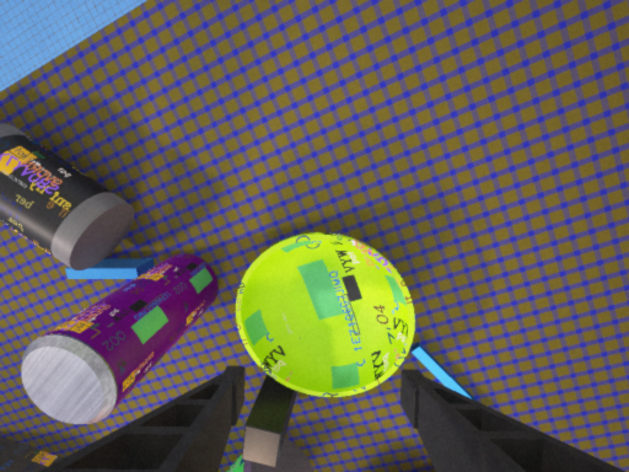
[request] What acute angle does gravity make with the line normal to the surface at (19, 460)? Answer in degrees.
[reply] 90
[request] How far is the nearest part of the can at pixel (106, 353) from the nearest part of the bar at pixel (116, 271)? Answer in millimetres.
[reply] 7
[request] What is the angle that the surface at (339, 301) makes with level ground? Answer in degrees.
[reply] 0
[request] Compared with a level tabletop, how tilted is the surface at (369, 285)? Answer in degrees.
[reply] 28
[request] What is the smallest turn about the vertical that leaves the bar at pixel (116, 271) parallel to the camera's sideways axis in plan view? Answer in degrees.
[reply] 4
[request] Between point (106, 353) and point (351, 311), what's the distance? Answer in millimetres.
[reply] 173
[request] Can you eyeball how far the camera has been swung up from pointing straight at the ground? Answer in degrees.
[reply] 18
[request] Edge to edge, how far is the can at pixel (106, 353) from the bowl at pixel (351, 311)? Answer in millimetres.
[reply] 28
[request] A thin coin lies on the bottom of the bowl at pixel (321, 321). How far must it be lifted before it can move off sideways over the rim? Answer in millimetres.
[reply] 36
